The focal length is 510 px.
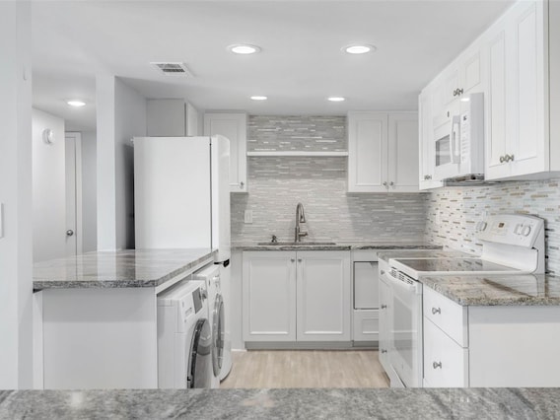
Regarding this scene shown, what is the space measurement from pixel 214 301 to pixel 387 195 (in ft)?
8.16

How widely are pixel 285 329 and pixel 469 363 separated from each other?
2599mm

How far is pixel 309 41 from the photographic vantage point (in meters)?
2.80

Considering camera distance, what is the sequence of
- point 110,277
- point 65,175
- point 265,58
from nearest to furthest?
1. point 110,277
2. point 265,58
3. point 65,175

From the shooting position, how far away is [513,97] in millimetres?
2284

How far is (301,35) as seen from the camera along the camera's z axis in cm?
269

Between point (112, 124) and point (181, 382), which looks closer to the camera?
point (181, 382)

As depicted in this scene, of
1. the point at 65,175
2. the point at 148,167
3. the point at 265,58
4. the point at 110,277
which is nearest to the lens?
the point at 110,277

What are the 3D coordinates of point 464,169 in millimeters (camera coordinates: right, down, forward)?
(984, -218, 2671)

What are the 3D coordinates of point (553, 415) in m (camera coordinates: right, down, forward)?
(0.41, 0.30, 0.74)

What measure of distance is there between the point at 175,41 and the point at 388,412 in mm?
2502

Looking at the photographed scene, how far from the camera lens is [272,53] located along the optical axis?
3.00m

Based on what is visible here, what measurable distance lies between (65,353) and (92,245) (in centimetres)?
442

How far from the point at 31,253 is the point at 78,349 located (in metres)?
0.50

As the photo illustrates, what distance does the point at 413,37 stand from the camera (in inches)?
107

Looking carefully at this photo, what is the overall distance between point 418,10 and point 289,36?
699 millimetres

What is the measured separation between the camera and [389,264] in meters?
3.35

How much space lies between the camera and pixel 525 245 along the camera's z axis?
259cm

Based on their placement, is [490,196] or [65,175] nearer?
[490,196]

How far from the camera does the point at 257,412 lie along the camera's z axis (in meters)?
0.77

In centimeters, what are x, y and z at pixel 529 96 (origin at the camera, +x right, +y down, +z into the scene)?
(107, -49, 214)

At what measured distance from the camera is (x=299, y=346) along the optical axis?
14.8 ft

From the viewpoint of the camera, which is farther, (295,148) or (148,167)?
(295,148)
